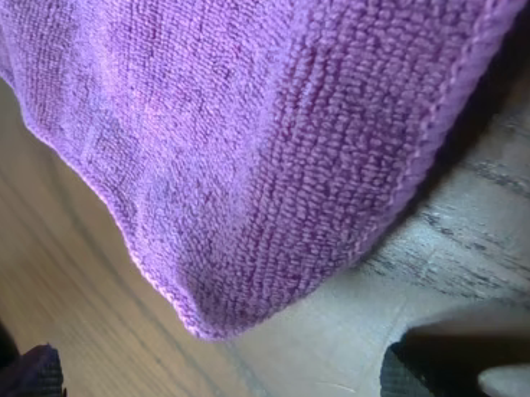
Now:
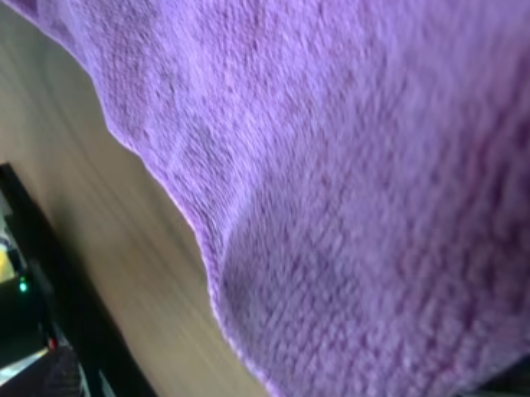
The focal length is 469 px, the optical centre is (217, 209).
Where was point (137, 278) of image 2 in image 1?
[41, 284]
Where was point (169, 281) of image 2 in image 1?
[76, 279]
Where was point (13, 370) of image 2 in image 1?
out of view
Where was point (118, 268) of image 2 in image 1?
[21, 277]
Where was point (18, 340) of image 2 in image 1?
out of view
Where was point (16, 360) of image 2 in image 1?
out of view
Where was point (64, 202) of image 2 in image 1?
out of view
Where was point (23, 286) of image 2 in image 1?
out of view
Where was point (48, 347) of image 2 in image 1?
out of view
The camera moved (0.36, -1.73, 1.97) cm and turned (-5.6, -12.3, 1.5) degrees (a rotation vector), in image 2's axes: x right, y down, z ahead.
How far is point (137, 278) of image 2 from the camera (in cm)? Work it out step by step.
In image 1: (41, 284)
Lens distortion: small
Without the rotation = (41, 284) rotated by (5.6, 12.3, -1.5) degrees = (151, 238)
Parallax in y = 238 - 278 = -40 px
Pixels from centre = 238 - 209 = 29 px
Depth = (focal length * move down - pixels from centre * move ahead) / parallax = (469 * (-1.73) - 29 * 1.97) / (-40) = (-811.37 - 57.13) / (-40) = -868.5 / (-40) = 21.7 cm
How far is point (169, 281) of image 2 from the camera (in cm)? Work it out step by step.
In image 1: (76, 279)
Lens distortion: small
Without the rotation = (76, 279) rotated by (5.6, 12.3, -1.5) degrees = (183, 233)
Parallax in y = 233 - 281 = -48 px
Pixels from centre = 233 - 209 = 24 px
Depth = (focal length * move down - pixels from centre * move ahead) / parallax = (469 * (-1.73) - 24 * 1.97) / (-48) = (-811.37 - 47.28) / (-48) = -858.65 / (-48) = 17.9 cm
